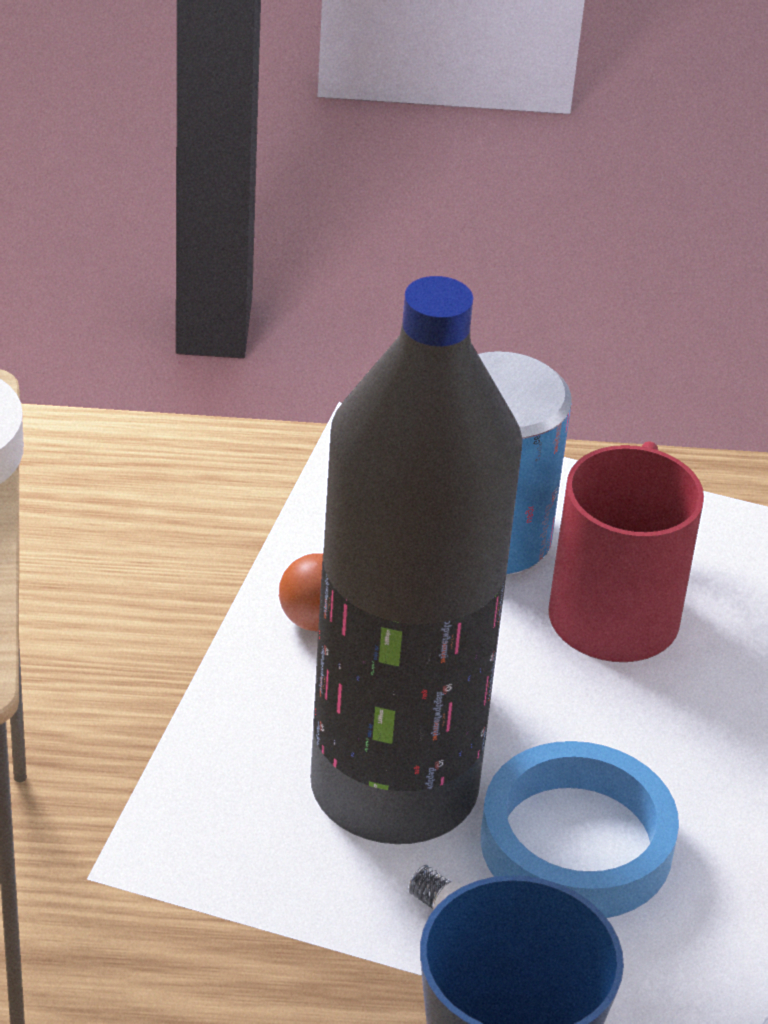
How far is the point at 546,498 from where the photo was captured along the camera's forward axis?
1.37 metres

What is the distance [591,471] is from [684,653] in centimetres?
11.4

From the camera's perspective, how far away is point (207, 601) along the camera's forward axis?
4.489ft

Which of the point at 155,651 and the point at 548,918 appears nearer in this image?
the point at 548,918

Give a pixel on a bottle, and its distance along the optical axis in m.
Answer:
[413,578], 1.122 m

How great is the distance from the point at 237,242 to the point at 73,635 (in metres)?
1.45

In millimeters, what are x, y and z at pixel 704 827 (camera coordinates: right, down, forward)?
(164, 162, 1265)

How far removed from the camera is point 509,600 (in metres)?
1.38

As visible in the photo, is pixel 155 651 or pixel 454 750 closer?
pixel 454 750

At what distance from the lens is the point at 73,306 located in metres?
2.92

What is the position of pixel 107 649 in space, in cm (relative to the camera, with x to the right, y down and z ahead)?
(-15.0, 7.5, 133.6)

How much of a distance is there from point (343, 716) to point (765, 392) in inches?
68.94

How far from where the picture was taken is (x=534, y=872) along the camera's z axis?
1204 mm

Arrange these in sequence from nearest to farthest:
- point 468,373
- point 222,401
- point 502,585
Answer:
point 468,373
point 502,585
point 222,401

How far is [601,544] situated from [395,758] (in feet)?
0.59

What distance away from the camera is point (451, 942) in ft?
3.62

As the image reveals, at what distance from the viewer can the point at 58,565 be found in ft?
4.54

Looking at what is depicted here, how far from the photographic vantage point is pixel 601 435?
9.167 ft
